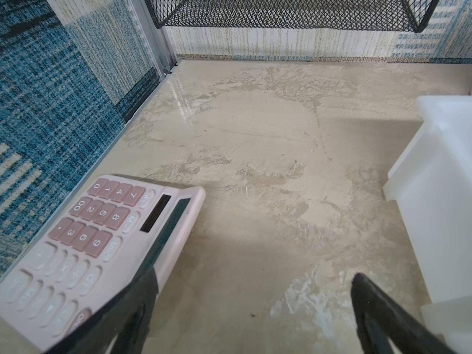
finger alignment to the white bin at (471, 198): Right: 11.3 cm; up: 3.0 cm
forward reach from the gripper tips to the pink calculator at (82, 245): 5.7 cm
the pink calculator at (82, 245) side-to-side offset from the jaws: Left: 13.5 cm
